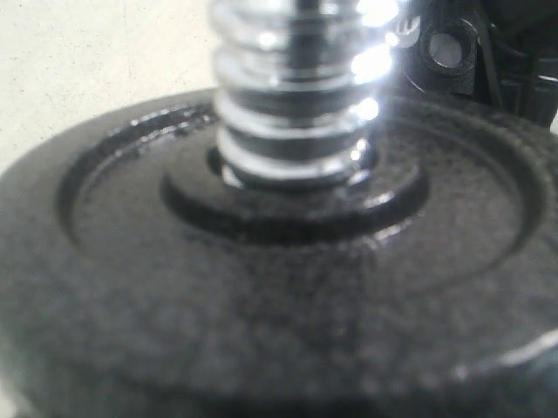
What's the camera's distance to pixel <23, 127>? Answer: Around 30.5 centimeters
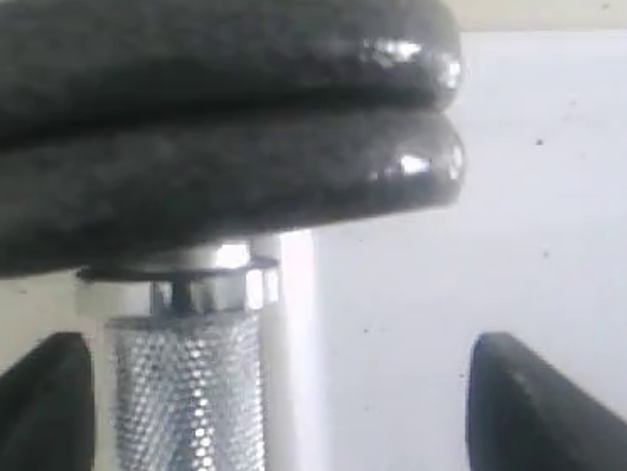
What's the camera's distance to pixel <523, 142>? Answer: Around 23.6 centimeters
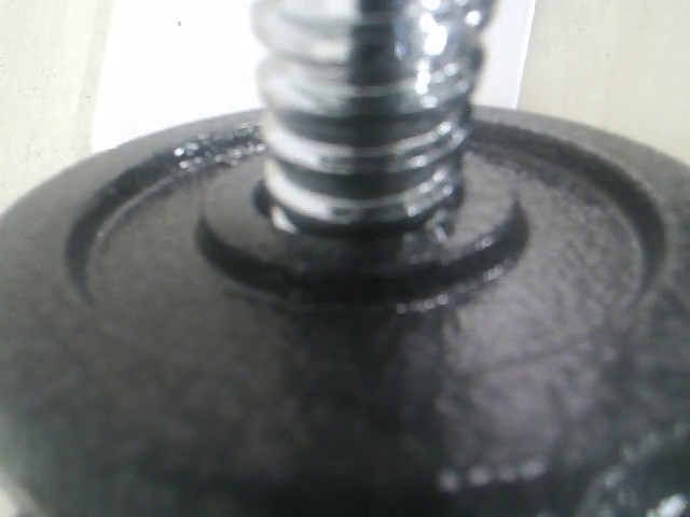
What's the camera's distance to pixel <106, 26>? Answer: Around 28.4 centimeters
